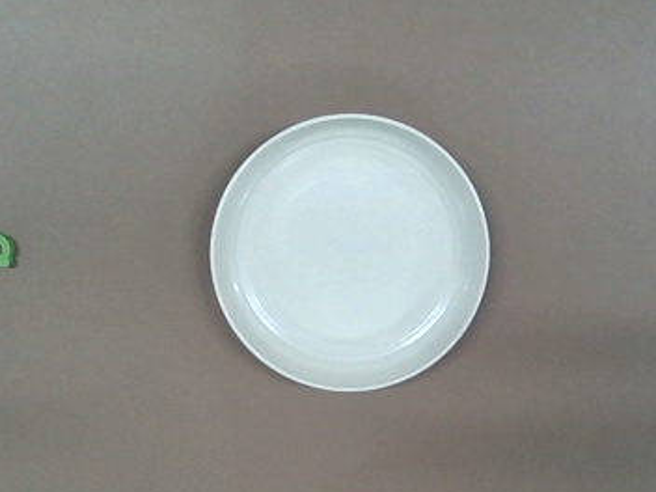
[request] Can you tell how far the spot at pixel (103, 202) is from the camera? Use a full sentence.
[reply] The spot at pixel (103, 202) is at a depth of 534 mm.
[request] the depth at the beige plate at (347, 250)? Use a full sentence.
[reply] From the look of it, the beige plate at (347, 250) is 532 mm from the camera.
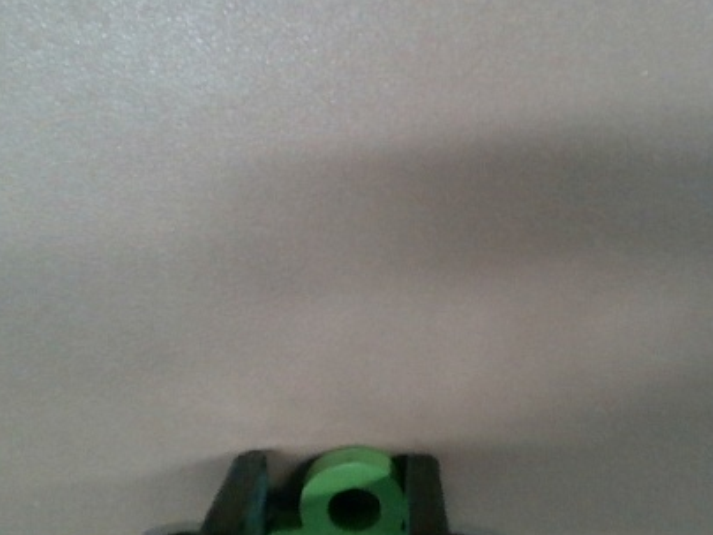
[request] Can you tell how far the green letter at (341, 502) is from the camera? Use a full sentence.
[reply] The green letter at (341, 502) is at a depth of 155 mm.
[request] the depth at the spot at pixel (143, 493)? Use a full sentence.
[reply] From the look of it, the spot at pixel (143, 493) is 164 mm from the camera.
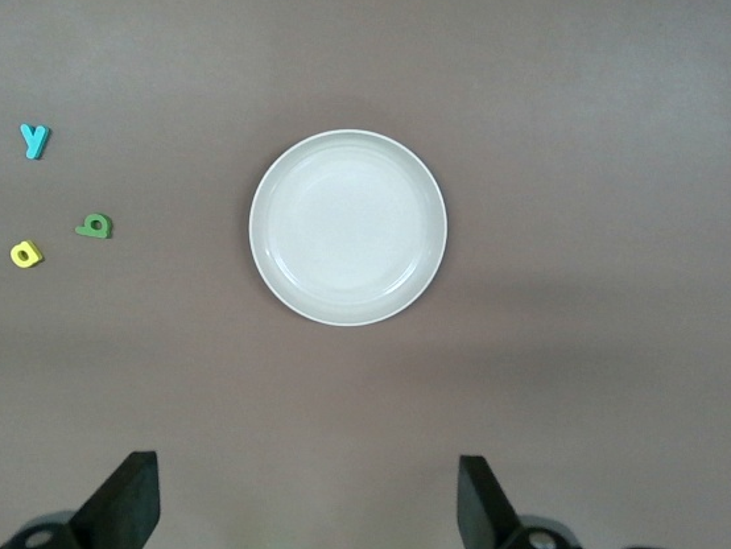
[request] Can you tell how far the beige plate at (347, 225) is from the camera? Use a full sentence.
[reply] The beige plate at (347, 225) is at a depth of 529 mm.
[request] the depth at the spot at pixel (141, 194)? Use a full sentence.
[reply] From the look of it, the spot at pixel (141, 194) is 515 mm from the camera.
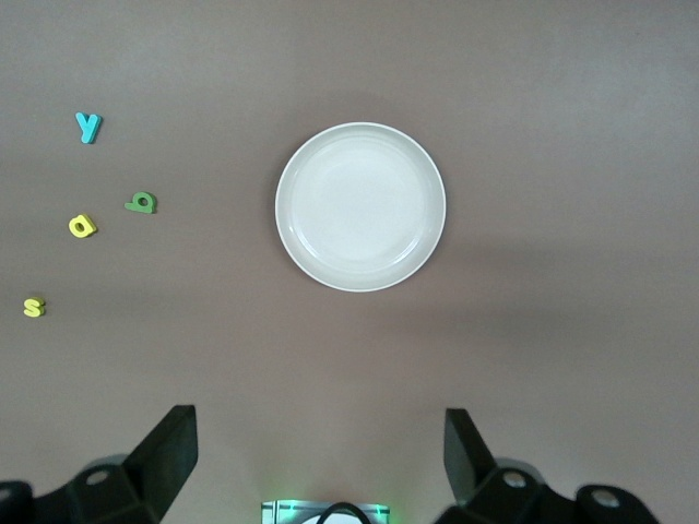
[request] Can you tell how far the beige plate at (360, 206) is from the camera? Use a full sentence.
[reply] The beige plate at (360, 206) is at a depth of 508 mm.
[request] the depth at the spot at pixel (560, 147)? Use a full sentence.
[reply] From the look of it, the spot at pixel (560, 147) is 498 mm from the camera.
